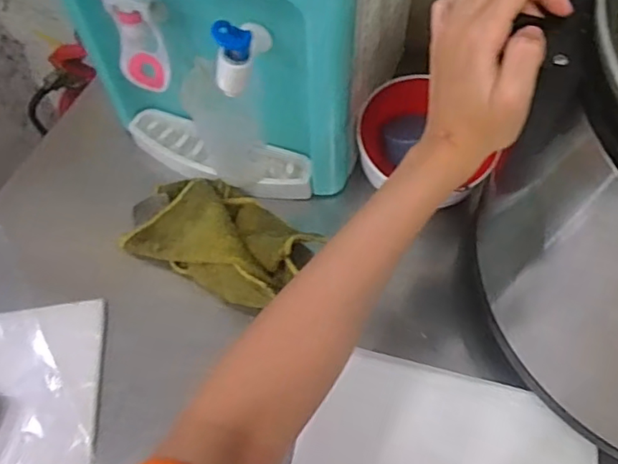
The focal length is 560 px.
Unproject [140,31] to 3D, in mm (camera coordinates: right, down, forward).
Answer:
(-142, -172, 481)

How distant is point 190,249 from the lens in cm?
54.8

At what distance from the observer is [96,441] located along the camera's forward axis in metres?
0.498

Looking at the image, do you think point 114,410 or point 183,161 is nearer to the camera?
point 114,410

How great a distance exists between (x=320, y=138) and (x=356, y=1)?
0.144 metres

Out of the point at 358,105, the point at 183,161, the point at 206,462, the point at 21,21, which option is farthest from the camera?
the point at 21,21

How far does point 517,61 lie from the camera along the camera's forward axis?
288mm

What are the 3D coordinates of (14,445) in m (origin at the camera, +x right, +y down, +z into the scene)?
(-0.238, 0.172, 0.489)

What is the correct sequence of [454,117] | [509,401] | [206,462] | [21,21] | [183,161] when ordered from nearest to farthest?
[206,462] < [454,117] < [509,401] < [183,161] < [21,21]

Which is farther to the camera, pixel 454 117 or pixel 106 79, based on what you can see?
pixel 106 79

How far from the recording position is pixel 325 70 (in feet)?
1.489

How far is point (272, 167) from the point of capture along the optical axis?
1.929ft

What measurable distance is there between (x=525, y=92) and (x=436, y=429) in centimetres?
31.0

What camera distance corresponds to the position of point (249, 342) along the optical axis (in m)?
0.330

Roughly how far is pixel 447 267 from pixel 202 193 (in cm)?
28.6

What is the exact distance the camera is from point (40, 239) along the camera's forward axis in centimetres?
61.6

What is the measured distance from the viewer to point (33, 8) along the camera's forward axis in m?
1.106

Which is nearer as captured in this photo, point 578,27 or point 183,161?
point 578,27

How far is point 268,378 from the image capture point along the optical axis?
318 mm

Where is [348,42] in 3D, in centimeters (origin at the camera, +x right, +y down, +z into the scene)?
(3.3, -15.4, 44.4)

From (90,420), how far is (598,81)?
18.40 inches

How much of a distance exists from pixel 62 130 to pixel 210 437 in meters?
0.474

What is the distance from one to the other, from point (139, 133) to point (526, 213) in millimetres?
424
